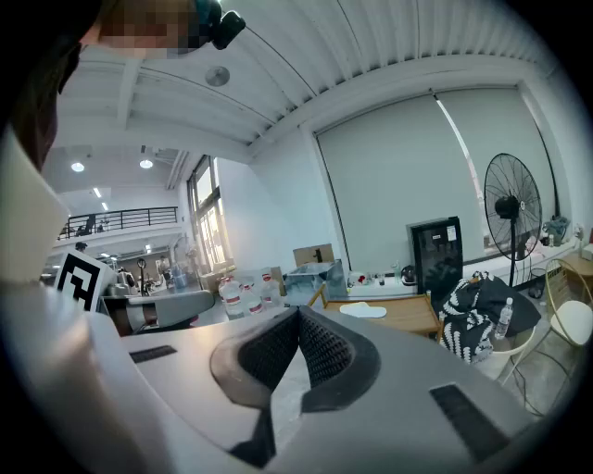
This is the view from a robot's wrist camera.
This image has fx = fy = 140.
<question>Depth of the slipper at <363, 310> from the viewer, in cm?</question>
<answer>I'd estimate 74.0cm.</answer>
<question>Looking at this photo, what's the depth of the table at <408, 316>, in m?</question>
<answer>Roughly 0.555m from the viewpoint.</answer>
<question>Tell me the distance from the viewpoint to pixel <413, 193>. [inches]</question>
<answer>Roughly 50.8in from the viewpoint.</answer>
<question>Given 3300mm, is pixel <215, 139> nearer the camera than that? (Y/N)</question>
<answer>Y</answer>
